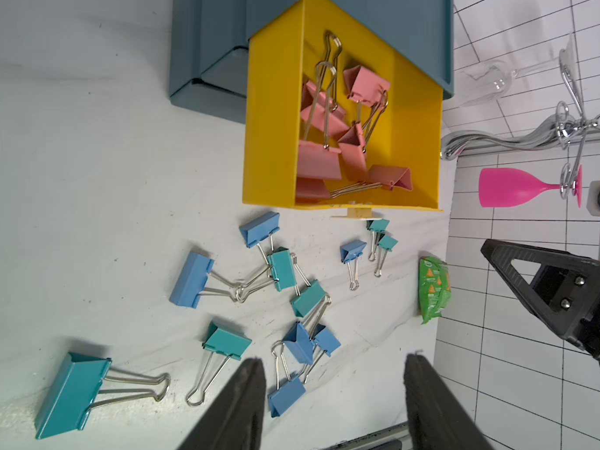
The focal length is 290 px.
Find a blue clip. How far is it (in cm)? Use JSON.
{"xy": [257, 229], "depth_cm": 37.0}
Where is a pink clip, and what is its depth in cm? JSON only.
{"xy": [365, 84], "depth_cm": 27.0}
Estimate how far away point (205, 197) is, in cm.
33.3
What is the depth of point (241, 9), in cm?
20.3
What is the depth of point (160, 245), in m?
0.299
